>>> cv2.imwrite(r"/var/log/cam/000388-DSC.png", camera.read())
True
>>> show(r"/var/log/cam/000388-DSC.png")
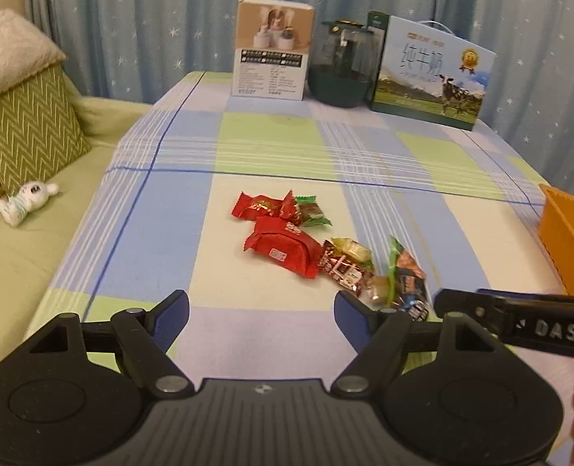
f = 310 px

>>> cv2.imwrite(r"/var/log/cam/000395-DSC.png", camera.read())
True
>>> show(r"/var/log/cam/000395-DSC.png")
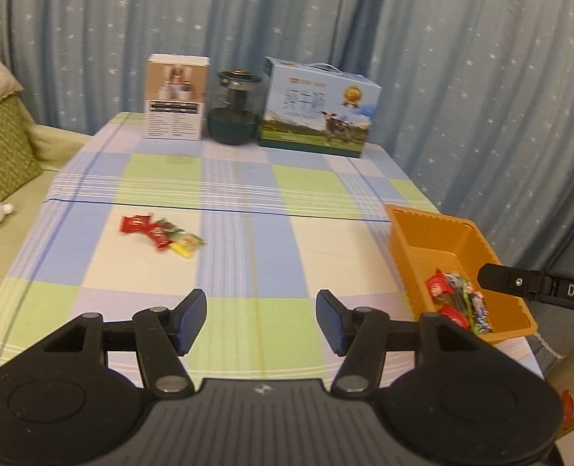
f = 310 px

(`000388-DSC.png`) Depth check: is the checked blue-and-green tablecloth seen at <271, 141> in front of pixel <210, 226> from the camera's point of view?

No.

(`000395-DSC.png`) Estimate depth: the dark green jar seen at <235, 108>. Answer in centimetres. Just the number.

64.9

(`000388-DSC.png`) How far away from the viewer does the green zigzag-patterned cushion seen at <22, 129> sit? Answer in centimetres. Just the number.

65.8

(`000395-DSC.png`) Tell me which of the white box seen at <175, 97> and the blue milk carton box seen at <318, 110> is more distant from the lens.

blue milk carton box

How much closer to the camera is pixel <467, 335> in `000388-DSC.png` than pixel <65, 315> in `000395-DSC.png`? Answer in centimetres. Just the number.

20.3

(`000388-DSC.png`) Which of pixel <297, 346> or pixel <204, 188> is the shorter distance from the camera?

pixel <297, 346>

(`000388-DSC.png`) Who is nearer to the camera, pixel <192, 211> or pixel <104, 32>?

pixel <192, 211>

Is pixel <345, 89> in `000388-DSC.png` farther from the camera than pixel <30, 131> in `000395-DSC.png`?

No.

